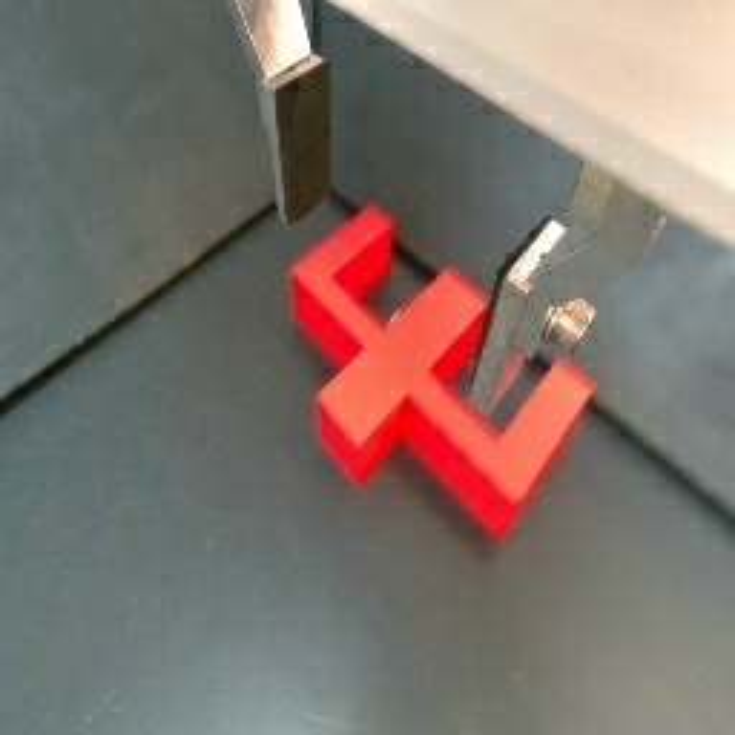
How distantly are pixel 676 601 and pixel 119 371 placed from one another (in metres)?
0.303

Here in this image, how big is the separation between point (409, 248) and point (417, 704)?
0.677ft

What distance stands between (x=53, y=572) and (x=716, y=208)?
0.841ft

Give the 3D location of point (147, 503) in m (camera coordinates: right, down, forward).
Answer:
(-0.106, 0.050, 0.224)

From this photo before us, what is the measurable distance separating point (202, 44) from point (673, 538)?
1.157 ft

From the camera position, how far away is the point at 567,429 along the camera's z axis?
211 mm

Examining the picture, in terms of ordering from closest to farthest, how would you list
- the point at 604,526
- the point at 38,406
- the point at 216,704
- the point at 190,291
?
the point at 216,704 < the point at 604,526 < the point at 38,406 < the point at 190,291

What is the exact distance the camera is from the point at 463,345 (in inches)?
9.82

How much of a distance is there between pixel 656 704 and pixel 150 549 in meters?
0.226

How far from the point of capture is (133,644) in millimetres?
193

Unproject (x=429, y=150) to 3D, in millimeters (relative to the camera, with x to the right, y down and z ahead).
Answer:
(47, -110, 299)

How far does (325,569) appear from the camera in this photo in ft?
0.687

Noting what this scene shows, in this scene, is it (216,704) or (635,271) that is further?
(635,271)

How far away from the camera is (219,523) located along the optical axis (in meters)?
0.220

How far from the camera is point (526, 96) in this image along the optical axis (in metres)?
0.068

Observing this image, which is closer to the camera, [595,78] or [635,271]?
[595,78]

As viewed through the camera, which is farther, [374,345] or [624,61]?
[374,345]

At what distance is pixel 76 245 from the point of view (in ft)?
0.860

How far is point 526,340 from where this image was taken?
11.3 cm

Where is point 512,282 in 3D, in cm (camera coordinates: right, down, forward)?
(3.7, -1.6, 10.7)

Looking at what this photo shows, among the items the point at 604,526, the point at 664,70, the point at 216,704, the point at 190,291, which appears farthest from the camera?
the point at 190,291

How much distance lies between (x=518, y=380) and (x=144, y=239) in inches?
9.40

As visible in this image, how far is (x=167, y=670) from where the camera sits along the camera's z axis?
0.617 feet
